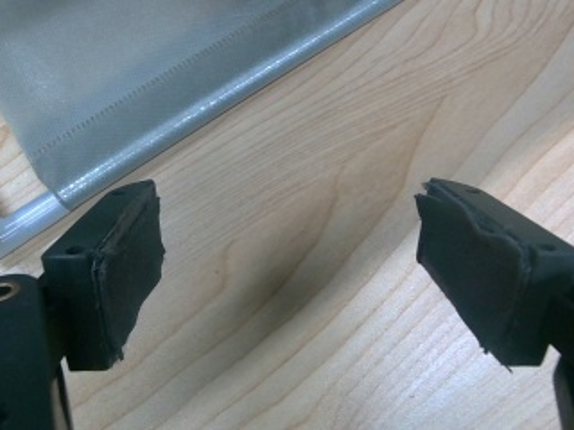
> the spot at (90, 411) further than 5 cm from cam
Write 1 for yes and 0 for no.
1
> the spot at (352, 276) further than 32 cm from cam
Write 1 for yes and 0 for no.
0
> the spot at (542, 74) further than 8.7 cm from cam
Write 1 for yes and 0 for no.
1
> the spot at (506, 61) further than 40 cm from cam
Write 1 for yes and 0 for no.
0
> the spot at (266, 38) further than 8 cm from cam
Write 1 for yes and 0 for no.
1
